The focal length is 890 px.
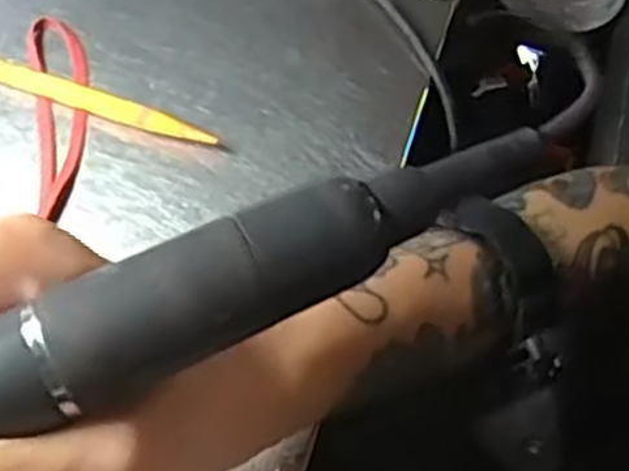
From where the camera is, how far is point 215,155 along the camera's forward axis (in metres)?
0.36

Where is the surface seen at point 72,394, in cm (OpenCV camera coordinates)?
(-4.7, 3.1, 18.8)

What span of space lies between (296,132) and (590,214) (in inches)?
4.89

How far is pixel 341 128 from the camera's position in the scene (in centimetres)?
36.9

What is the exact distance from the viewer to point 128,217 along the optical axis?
13.95 inches

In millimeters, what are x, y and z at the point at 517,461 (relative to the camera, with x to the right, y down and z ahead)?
(66, 72, 287)

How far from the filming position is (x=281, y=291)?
196 millimetres

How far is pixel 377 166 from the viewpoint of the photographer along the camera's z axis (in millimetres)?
361

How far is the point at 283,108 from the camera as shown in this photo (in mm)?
375

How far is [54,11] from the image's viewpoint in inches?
15.81

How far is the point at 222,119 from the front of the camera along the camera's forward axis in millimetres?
372

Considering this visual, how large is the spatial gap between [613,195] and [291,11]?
0.541 feet

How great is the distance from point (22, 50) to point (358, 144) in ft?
0.49

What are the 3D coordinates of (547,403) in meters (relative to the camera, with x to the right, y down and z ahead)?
(0.077, 0.055, 0.289)

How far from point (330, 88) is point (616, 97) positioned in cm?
21.8

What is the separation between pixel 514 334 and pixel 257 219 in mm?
142

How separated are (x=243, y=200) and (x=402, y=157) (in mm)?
66

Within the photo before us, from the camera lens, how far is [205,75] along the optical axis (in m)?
0.38

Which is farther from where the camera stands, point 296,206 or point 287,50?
point 287,50
